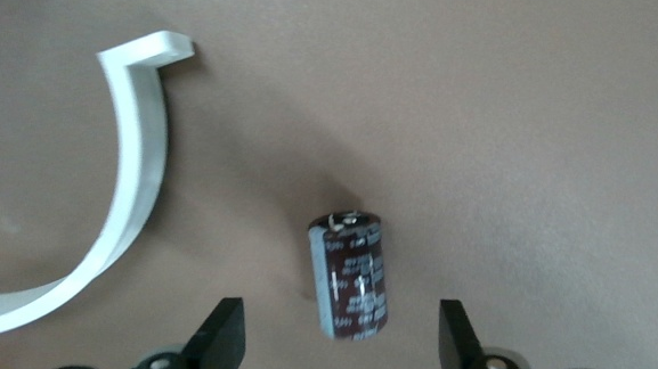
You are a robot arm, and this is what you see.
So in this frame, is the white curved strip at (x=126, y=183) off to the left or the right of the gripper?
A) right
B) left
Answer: B
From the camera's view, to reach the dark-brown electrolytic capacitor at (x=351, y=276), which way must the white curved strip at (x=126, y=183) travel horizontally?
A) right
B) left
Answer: A
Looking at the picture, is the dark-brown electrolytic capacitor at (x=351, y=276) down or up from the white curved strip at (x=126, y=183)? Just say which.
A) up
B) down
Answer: B
